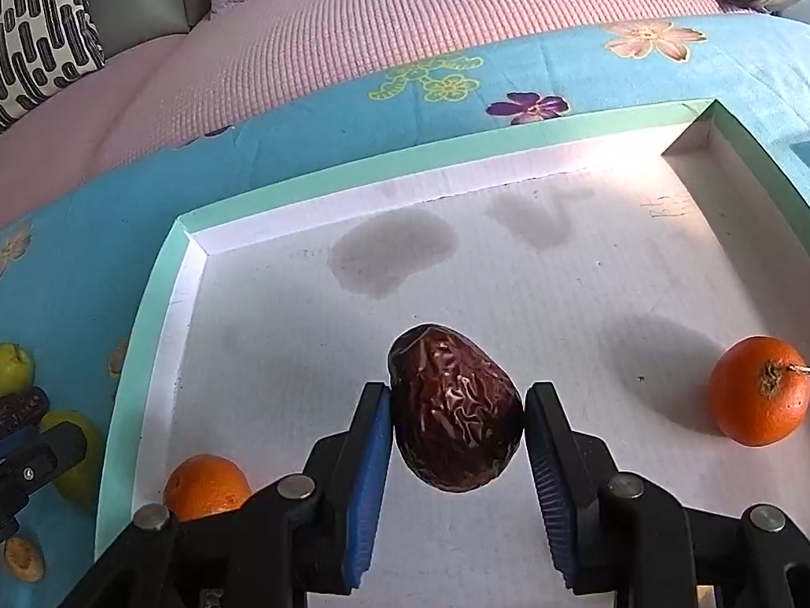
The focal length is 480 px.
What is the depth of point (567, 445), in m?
0.09
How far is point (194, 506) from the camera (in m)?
0.13
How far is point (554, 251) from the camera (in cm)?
20.4
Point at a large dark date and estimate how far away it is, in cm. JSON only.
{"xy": [458, 418], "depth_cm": 10.8}
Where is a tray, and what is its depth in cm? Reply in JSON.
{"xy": [606, 252], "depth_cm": 19.8}
